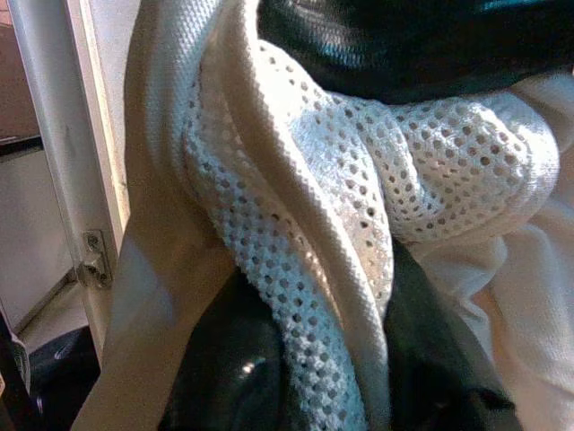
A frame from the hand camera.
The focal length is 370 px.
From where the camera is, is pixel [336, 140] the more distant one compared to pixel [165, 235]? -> No.
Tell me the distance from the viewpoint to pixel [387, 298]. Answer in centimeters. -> 6.1 cm.
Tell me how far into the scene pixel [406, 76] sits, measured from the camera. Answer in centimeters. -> 7.0 cm.
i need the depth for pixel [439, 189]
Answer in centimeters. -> 7.4 cm.
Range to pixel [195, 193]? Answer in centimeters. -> 6.4 cm.
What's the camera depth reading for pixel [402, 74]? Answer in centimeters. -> 6.9 cm.
